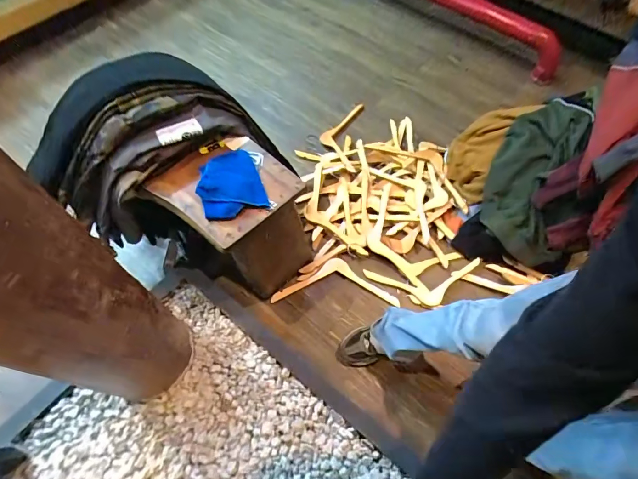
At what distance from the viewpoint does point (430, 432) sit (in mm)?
944

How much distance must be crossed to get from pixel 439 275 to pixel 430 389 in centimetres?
36.3

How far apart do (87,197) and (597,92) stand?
1.452 meters

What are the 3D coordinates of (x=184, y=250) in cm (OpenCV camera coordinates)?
(-47.0, 3.9, 121.5)

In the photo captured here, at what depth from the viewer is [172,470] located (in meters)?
0.850

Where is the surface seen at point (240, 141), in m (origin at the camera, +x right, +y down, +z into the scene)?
(-0.190, -0.236, 0.838)

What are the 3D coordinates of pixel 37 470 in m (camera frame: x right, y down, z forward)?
(-0.671, 0.552, 0.828)

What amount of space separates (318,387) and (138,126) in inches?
31.43

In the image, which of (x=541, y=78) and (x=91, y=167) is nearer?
(x=91, y=167)

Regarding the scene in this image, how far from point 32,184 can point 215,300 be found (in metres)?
0.682

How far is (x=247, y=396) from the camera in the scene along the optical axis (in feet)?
3.043

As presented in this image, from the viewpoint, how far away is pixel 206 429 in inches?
35.04

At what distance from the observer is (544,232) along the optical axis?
3.424ft

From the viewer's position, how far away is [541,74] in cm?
167.5

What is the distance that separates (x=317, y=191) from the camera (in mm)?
1275

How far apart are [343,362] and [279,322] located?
237mm

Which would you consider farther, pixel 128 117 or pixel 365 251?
pixel 365 251

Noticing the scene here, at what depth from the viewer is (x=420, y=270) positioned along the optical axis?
46.39 inches

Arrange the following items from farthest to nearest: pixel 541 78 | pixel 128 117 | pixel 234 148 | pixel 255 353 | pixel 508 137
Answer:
pixel 541 78, pixel 508 137, pixel 255 353, pixel 234 148, pixel 128 117

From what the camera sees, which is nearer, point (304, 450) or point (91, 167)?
point (91, 167)

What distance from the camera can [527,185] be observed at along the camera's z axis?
3.509 ft

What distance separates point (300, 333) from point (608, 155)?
96.4cm

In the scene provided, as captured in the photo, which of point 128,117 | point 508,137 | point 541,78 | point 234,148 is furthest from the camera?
point 541,78
